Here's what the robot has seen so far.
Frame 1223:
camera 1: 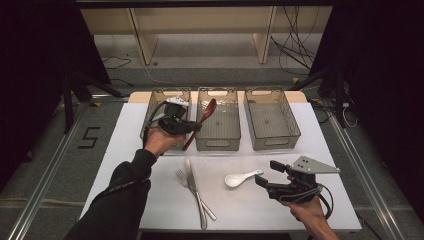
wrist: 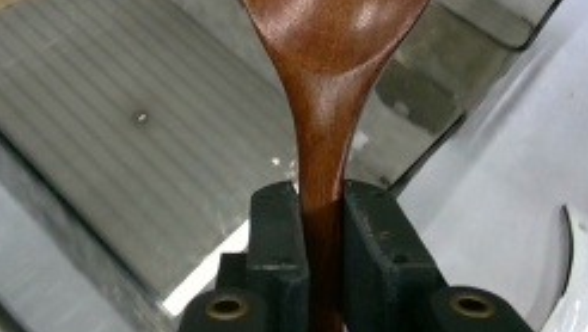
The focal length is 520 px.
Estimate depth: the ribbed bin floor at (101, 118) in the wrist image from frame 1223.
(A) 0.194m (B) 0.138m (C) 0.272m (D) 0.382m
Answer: (C)
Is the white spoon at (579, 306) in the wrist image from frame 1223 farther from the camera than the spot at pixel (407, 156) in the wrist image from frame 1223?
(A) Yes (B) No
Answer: (B)
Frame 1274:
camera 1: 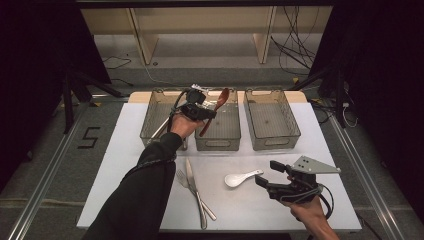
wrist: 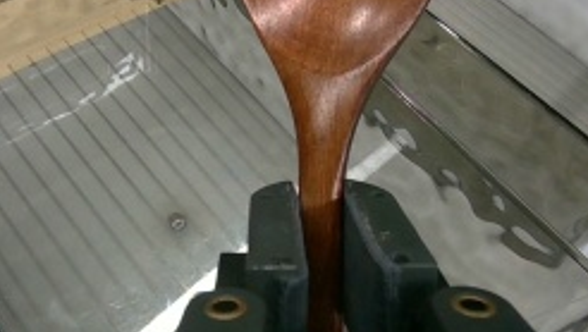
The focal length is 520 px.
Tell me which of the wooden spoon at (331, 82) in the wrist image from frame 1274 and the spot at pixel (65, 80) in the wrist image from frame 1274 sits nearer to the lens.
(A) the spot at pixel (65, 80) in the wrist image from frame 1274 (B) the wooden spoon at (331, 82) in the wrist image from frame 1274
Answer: (B)
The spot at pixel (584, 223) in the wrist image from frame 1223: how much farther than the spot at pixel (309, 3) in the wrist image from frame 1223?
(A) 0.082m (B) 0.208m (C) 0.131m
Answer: (B)
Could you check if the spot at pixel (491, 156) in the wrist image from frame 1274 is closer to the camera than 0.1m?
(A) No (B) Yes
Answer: (A)
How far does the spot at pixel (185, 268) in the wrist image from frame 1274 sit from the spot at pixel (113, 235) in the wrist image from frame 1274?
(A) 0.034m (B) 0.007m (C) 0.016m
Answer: (A)
